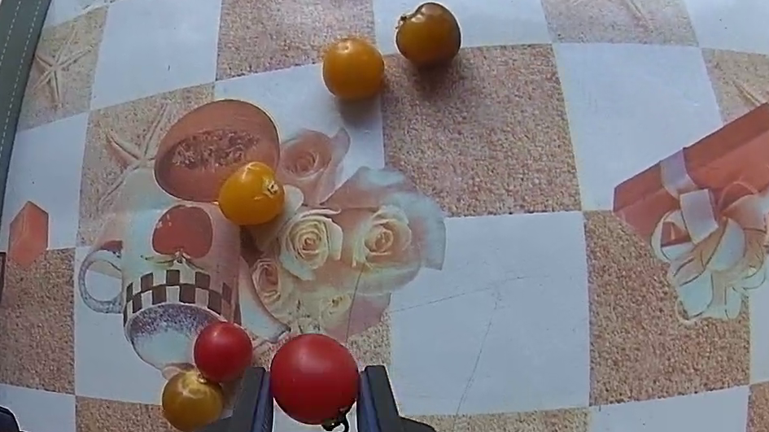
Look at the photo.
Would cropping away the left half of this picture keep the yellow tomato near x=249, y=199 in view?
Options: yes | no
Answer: no
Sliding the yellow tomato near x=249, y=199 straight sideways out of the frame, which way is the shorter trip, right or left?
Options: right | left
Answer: left
